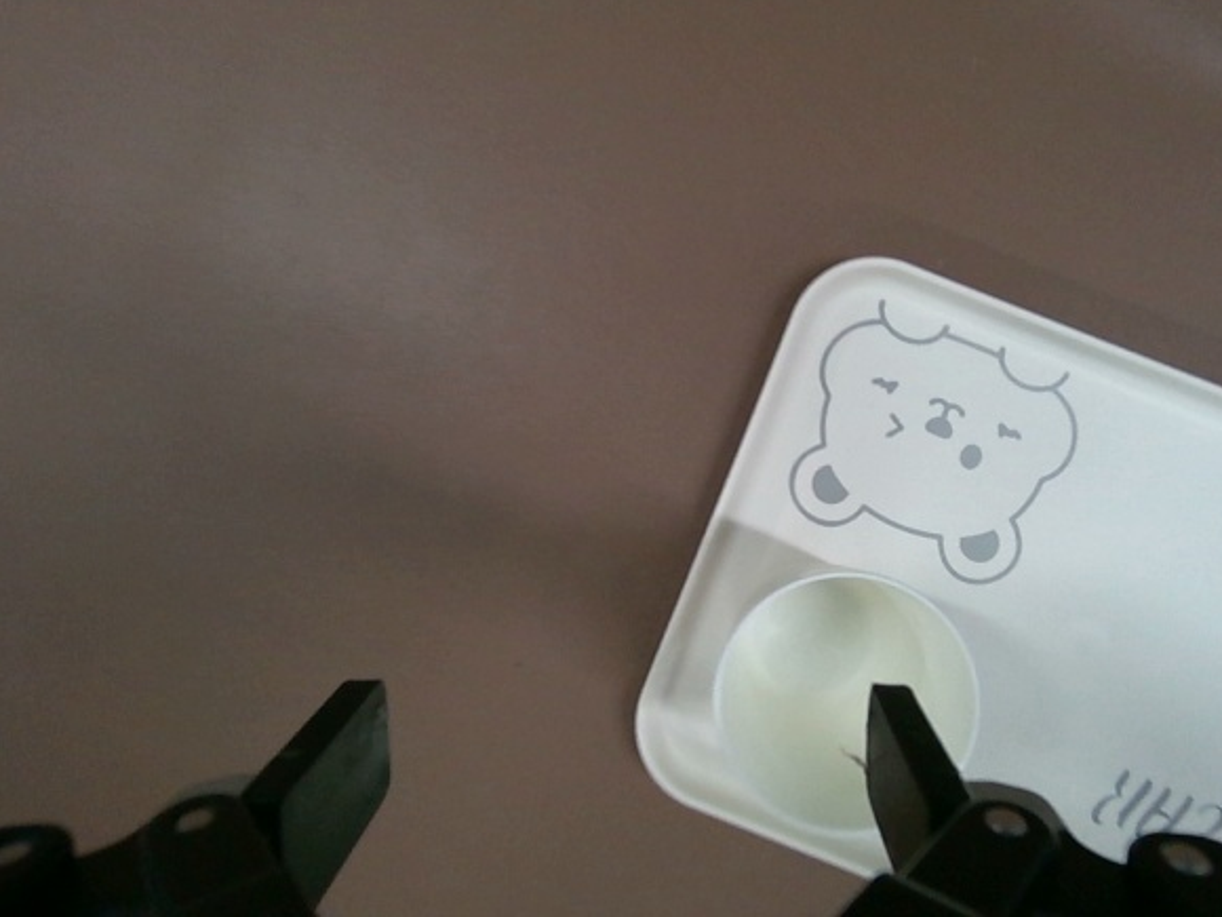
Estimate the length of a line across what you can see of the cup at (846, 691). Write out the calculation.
Real size ~ 9.6 cm
Edges: (739, 769), (946, 621)
Size in the image = sqrt((946 - 739)**2 + (769 - 621)**2) = 254 px
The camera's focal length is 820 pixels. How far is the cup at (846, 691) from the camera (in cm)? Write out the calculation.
Depth = focal length * real size / size in the image = 820 * 9.6 / 254 = 31.0 cm
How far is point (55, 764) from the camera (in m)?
0.325
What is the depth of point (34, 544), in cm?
32.7
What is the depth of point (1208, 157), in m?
0.316
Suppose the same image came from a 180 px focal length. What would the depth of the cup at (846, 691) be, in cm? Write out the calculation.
Depth = focal length * real size / size in the image = 180 * 9.6 / 254 = 6.8 cm
